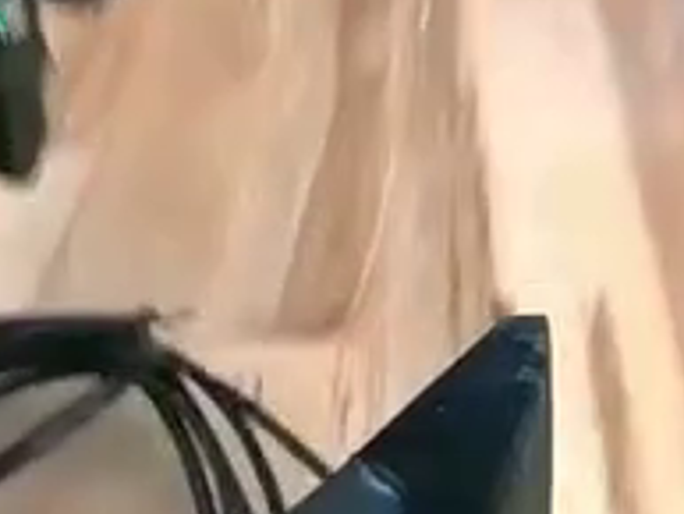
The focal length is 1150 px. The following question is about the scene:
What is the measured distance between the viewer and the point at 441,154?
1.291 ft

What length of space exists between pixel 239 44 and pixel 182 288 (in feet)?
0.44

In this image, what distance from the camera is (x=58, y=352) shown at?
315mm

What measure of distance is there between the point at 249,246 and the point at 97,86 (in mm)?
103

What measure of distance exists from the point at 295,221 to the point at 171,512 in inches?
4.32

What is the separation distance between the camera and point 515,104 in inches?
16.41

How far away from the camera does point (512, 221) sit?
1.201 feet

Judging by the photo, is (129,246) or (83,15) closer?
(129,246)

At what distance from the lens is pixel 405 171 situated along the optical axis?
385 millimetres

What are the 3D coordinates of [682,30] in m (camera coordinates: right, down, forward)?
(0.142, -0.094, 0.459)

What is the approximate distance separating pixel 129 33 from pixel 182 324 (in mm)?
159

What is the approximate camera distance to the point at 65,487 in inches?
11.45

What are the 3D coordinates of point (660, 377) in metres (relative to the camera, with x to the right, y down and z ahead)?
(0.090, 0.034, 0.316)

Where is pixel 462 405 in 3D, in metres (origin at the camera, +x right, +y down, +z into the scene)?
(0.009, 0.011, 0.084)

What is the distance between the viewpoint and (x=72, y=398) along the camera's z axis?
312 mm

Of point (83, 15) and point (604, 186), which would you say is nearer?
point (604, 186)

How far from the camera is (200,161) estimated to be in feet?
1.27

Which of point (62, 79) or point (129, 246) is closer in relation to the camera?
point (129, 246)

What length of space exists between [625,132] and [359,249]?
4.57 inches

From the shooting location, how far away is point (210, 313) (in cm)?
33.5

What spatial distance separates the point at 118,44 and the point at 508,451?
0.39 metres
